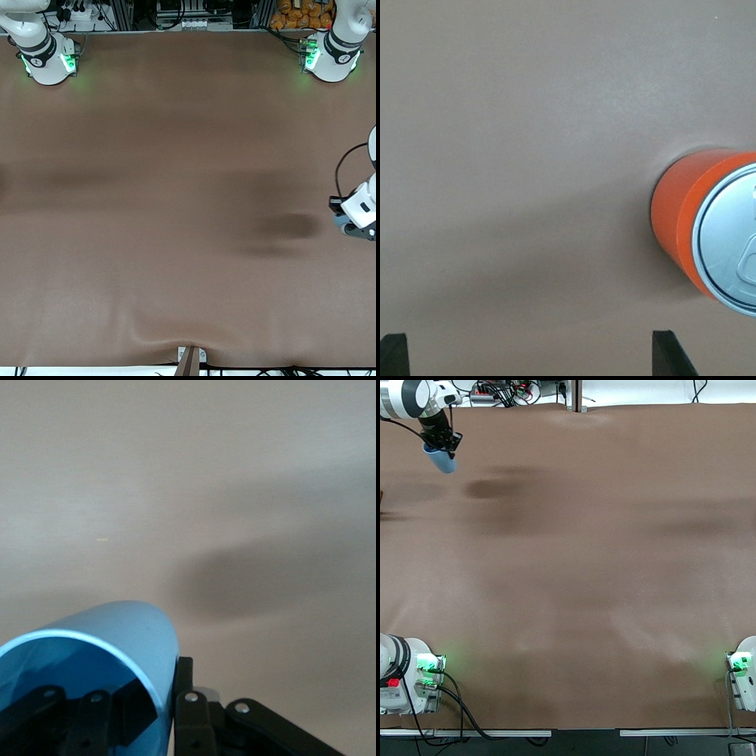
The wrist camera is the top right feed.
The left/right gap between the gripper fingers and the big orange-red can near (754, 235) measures 21cm right.
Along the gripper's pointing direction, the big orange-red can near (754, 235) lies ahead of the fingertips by 26cm.
